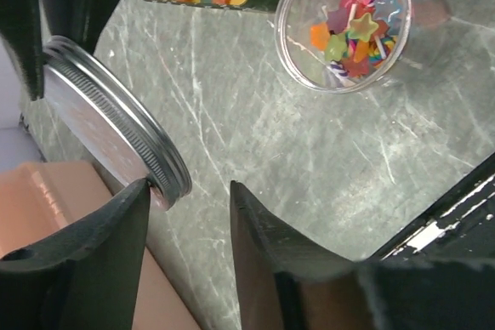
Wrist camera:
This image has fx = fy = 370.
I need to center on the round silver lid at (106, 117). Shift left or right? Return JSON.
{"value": "left"}

